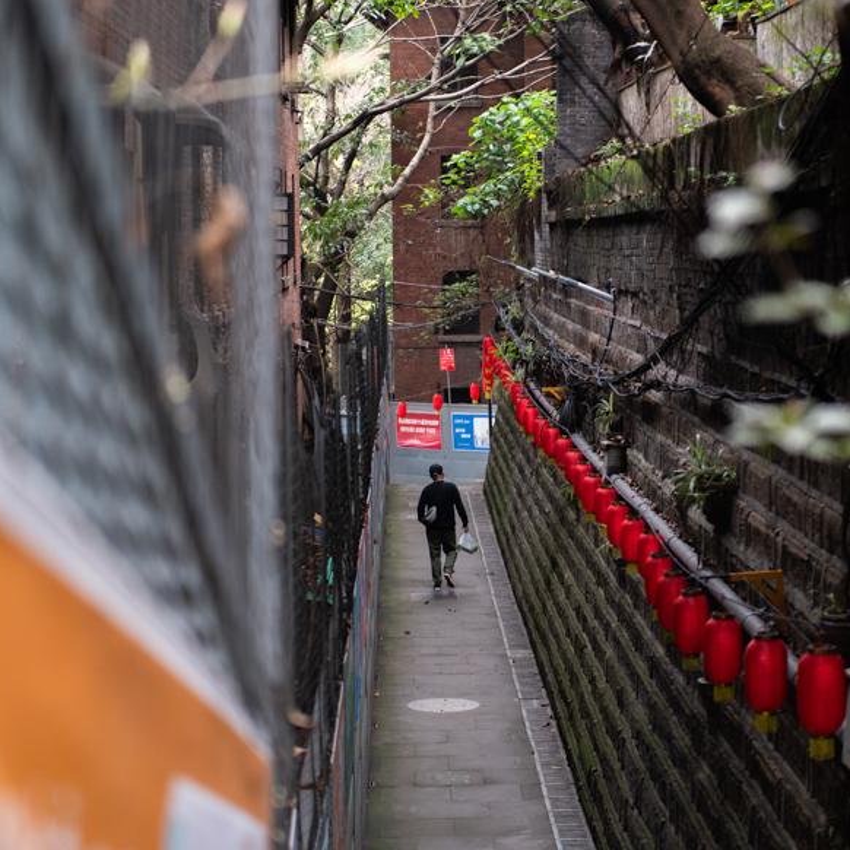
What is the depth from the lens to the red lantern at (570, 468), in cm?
1309.8
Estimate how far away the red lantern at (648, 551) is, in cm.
929.7
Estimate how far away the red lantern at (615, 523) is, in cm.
1039.1
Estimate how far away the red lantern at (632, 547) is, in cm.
974.2
